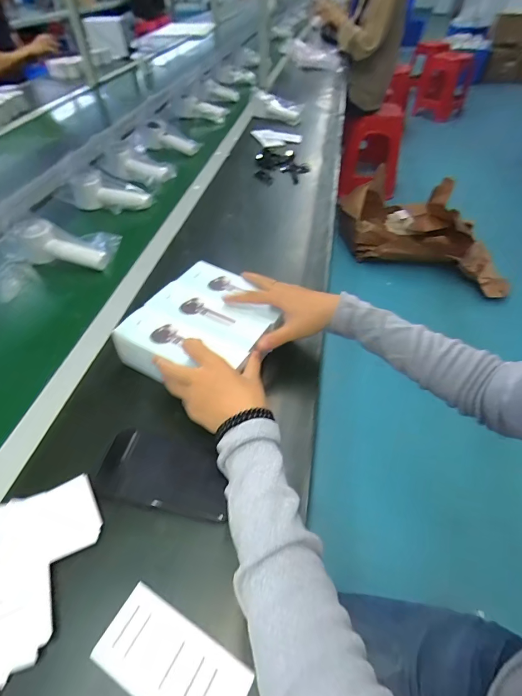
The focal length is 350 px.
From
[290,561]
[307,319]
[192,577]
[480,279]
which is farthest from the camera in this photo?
[480,279]

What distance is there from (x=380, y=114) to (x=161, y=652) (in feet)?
8.259

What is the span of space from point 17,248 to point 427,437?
2.459 ft

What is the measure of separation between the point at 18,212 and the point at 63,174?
7.35 inches

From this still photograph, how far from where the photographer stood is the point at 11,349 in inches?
27.65

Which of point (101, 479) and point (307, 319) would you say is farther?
point (307, 319)

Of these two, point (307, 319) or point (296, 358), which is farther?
point (296, 358)

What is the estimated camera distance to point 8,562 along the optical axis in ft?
1.007

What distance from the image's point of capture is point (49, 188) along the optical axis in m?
0.753

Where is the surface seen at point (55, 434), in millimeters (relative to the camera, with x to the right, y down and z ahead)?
(-244, 103, 418)

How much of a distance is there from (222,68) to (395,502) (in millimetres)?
1763

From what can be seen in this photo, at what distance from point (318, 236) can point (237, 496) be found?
1.863 ft

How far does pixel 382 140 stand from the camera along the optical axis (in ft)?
7.763

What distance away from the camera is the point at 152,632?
0.954 feet

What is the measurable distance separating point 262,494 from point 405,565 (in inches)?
14.69

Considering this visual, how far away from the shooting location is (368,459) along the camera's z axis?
1.834 ft

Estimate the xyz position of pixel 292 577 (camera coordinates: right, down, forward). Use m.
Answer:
(0.022, 0.159, 0.243)

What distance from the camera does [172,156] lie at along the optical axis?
101.2cm

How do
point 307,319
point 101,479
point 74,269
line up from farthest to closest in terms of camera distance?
point 74,269 → point 307,319 → point 101,479

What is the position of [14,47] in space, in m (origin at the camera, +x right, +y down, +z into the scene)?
(-1.346, -1.640, 1.921)

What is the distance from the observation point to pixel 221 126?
1.226 metres

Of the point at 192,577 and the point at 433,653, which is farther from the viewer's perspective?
the point at 433,653

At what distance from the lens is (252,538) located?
266 millimetres
